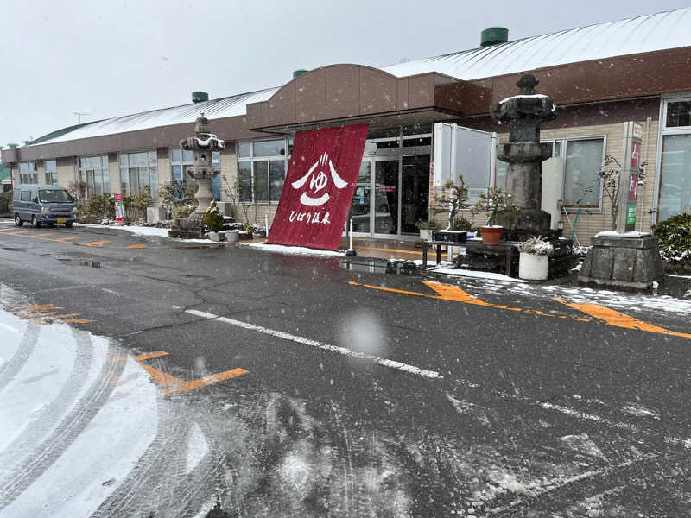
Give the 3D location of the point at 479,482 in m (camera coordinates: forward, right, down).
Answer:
(2.75, 0.72, 1.21)

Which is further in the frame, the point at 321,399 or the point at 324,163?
the point at 324,163

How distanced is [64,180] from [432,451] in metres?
32.7

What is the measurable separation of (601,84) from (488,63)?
4.87 meters

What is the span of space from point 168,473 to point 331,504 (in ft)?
3.12

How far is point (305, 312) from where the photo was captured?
6.62 metres

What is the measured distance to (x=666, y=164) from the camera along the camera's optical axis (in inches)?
452

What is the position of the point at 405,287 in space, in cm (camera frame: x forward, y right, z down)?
(854, 101, 49)

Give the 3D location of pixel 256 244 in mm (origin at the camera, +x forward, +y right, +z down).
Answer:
(15203, -2644, -426)

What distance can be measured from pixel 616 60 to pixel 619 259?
5392 millimetres

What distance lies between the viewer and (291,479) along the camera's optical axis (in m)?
2.78

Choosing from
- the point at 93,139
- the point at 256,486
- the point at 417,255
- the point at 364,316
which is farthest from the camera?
the point at 93,139

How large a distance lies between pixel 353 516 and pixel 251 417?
1.28 meters

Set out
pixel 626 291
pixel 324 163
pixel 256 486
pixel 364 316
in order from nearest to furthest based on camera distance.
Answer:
pixel 256 486 < pixel 364 316 < pixel 626 291 < pixel 324 163

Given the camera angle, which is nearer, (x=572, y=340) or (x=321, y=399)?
(x=321, y=399)

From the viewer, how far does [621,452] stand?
307cm

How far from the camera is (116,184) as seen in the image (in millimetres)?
26844

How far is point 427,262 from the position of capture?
1107 cm

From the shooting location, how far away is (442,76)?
12586 mm

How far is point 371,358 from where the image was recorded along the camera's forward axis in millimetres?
4777

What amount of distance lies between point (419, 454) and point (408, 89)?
11.2m

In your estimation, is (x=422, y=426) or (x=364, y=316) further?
(x=364, y=316)

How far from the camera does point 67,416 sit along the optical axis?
354 cm
